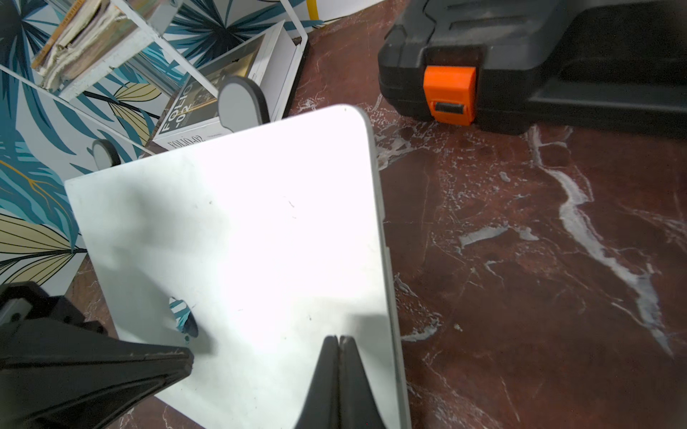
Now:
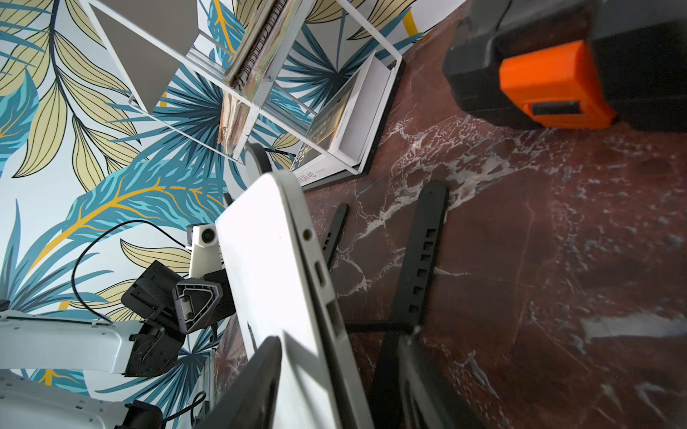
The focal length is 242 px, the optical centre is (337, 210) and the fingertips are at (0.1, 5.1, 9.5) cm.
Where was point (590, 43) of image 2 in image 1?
[481, 70]
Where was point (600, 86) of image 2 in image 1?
[476, 98]
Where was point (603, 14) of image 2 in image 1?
[490, 55]
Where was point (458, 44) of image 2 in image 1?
[395, 44]
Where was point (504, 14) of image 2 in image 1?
[432, 33]
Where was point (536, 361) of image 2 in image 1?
[437, 266]
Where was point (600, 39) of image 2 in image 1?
[486, 70]
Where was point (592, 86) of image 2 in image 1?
[473, 97]
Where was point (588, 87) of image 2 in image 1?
[471, 97]
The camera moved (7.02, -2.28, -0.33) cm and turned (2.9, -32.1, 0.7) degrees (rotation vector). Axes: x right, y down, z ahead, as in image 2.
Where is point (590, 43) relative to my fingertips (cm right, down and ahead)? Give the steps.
In image 1: (481, 70)
Lens distortion: small
With the camera's turn undone = (481, 70) rotated by (-2.9, 32.1, -0.7) degrees = (785, -27)
Disparity in x = 785 - 590 = 195 px
Pixels from centre = 785 - 337 = 448 px
Depth = (focal length · move right - pixels from centre · move ahead) / disparity = (242 · 7.02 - 448 · (-0.33)) / 195 = (1698.84 - (-147.84)) / 195 = 1846.68 / 195 = 9.5 cm
Right of the camera ≈ 10.0 cm
Down from the camera ≈ -6.2 cm
From the fingertips = (right, down, depth) - fingertips = (10.0, -6.2, 9.5) - (0.1, 5.1, 9.5) = (9.9, -11.3, 0.0) cm
Would the fingertips close on that exact spot? no
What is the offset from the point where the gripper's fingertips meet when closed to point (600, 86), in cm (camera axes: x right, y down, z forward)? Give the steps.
In image 1: (476, 98)
Lens distortion: small
With the camera's turn undone = (476, 98) rotated by (-2.9, 32.1, -0.7) degrees = (774, 25)
Disparity in x = 774 - 600 = 174 px
Pixels from centre = 774 - 337 = 437 px
Depth = (focal length · move right - pixels from centre · move ahead) / disparity = (242 · 7.02 - 437 · (-0.33)) / 174 = (1698.84 - (-144.21)) / 174 = 1843.05 / 174 = 10.6 cm
Right of the camera ≈ 11.6 cm
Down from the camera ≈ -5.1 cm
From the fingertips = (right, down, depth) - fingertips = (11.6, -5.1, 10.6) - (0.1, 5.1, 9.5) = (11.5, -10.2, 1.1) cm
Would the fingertips close on that exact spot? no
